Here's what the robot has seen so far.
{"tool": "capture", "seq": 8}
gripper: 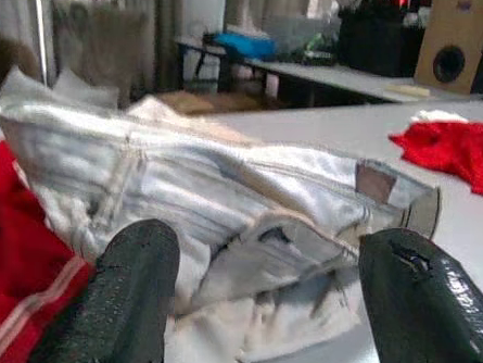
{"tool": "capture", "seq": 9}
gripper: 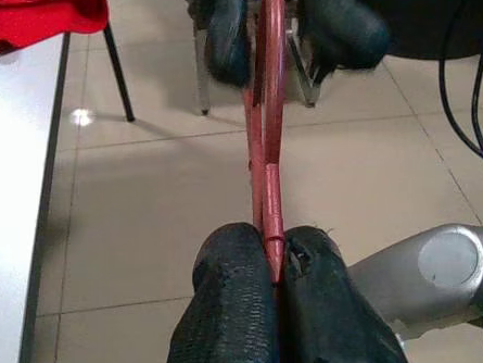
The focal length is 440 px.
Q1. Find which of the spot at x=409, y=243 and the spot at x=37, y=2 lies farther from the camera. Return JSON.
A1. {"answer": "spot at x=37, y=2"}

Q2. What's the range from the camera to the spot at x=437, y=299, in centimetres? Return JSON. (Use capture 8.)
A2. {"answer_cm": 6.9}

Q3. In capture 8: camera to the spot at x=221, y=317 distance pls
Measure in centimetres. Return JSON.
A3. {"answer_cm": 29.2}

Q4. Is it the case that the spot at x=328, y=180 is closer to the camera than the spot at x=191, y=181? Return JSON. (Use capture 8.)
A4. {"answer": false}

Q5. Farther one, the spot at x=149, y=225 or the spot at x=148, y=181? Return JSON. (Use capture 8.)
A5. {"answer": "spot at x=148, y=181"}

